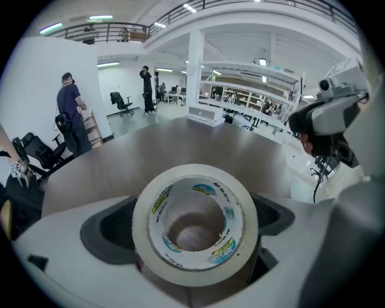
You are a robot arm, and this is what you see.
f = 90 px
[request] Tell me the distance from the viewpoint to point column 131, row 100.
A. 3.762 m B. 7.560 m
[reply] A
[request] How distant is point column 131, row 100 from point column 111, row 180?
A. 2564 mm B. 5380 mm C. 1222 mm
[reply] B
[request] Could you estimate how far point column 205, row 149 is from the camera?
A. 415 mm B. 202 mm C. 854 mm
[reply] A
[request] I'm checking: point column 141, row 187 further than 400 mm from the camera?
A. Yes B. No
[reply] B
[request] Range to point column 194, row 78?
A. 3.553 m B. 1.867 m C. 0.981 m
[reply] B
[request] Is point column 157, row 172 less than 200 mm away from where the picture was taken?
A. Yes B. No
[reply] B
